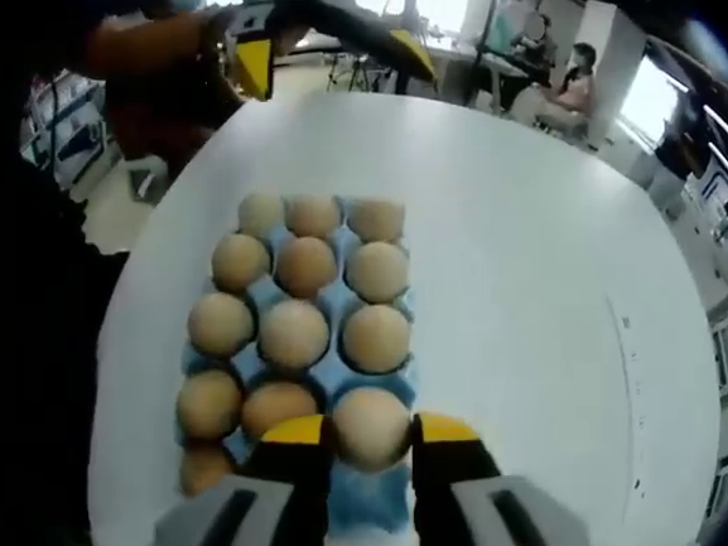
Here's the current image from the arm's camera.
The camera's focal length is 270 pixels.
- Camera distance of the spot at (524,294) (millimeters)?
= 206
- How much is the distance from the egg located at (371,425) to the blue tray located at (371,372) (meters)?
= 0.046
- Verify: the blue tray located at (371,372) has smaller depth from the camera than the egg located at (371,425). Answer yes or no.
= No.
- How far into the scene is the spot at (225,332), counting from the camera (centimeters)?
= 13.2
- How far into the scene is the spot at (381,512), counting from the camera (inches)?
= 3.8
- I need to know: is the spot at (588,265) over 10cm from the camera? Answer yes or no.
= Yes.
